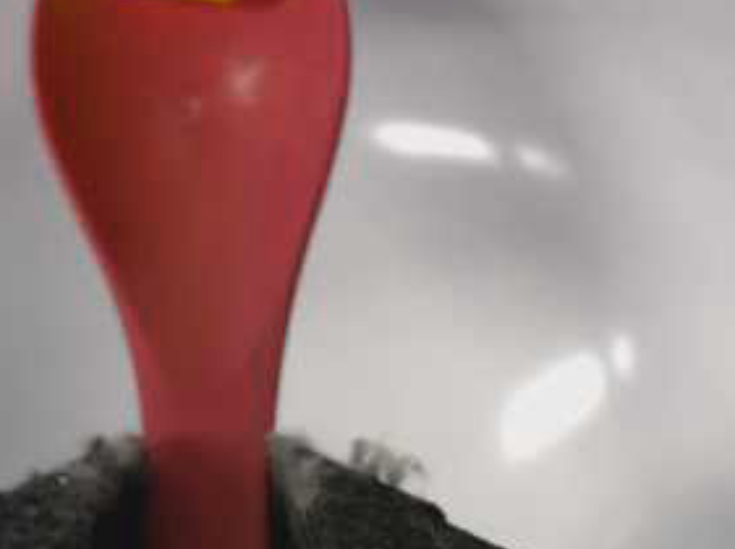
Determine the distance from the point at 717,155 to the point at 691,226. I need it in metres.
Roughly 0.011 m in a straight line.
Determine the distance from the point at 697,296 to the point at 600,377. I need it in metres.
Roughly 0.019 m in a straight line.
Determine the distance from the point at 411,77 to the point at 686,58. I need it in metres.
Roughly 0.041 m in a straight line.
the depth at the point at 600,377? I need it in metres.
About 0.247 m.
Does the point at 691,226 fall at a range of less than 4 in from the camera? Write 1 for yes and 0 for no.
0
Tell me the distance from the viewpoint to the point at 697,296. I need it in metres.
Estimated at 0.238 m.
